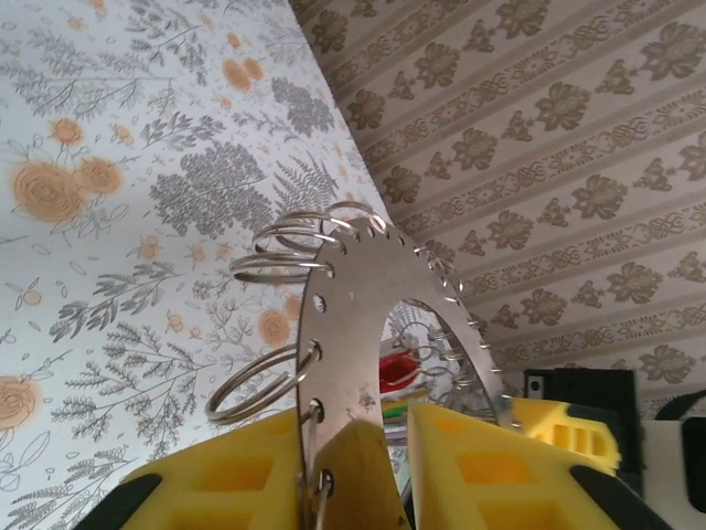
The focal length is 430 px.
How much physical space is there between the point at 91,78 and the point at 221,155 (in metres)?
0.130

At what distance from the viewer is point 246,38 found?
0.554 m

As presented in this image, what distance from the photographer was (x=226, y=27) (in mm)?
528

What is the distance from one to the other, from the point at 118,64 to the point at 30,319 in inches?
9.55

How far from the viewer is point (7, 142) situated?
0.290 metres

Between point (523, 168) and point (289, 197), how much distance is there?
368 mm

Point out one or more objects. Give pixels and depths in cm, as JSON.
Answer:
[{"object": "plate", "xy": [353, 319], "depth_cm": 10.5}]

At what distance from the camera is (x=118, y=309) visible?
314 millimetres

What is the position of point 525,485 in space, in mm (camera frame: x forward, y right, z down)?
(60, 24, 31)

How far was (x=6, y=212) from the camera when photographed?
0.276 m

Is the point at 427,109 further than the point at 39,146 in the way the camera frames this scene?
Yes

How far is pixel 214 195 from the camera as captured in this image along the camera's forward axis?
425 mm

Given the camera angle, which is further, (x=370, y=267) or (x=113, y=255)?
(x=113, y=255)

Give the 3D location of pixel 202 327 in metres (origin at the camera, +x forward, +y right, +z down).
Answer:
(0.366, -0.132, 0.053)

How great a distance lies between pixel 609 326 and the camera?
0.674 m

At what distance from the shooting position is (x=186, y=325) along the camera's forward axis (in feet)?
1.165

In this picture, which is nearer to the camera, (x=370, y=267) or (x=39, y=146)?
(x=370, y=267)

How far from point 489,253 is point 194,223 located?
495 millimetres
